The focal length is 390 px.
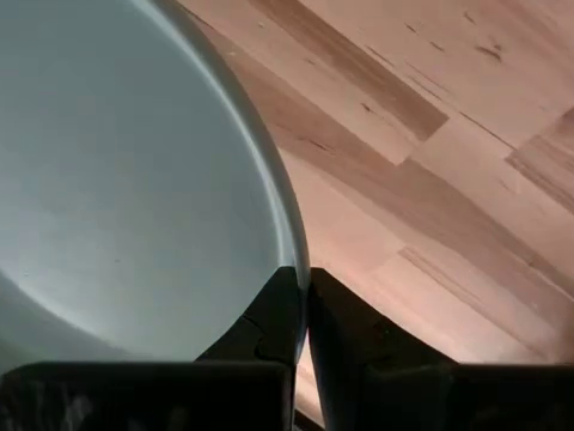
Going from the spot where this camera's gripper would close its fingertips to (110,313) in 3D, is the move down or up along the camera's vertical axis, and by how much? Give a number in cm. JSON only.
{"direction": "down", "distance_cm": 1.9}

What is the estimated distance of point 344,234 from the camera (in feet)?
1.001

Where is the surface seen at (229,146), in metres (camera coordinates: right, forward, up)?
(-0.015, 0.098, 0.017)

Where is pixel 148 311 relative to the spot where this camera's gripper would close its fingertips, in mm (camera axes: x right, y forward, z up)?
(-58, 36, -17)

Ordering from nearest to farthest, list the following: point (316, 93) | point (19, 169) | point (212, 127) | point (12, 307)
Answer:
point (212, 127) → point (19, 169) → point (12, 307) → point (316, 93)

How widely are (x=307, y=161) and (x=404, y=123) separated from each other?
72 millimetres

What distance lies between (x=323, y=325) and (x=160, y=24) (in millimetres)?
73

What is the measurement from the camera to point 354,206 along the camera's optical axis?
0.287m

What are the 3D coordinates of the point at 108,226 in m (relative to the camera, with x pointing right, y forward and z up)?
(-0.062, 0.131, -0.004)

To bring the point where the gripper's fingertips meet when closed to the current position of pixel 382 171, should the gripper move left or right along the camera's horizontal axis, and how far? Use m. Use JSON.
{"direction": "right", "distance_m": 0.058}

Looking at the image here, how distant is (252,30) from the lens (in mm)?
237

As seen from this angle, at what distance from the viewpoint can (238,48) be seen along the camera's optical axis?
247mm

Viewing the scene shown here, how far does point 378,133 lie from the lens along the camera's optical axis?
9.74 inches

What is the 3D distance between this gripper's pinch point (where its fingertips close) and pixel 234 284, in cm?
2.6

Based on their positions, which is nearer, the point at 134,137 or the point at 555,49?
the point at 134,137

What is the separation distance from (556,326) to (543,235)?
3.28 inches

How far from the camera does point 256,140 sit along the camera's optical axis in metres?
0.086

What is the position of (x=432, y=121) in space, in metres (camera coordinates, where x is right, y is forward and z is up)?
(0.085, 0.231, 0.055)

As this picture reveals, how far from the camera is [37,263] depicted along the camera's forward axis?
15.0 centimetres

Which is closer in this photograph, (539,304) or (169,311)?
(169,311)

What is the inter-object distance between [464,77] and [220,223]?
0.553 feet

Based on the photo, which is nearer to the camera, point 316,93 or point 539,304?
point 316,93

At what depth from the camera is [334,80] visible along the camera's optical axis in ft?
0.779

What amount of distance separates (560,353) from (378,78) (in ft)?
0.815

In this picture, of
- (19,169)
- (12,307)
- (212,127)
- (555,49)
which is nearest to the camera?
(212,127)

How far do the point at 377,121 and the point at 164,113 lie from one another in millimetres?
171

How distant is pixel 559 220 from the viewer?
0.781 ft
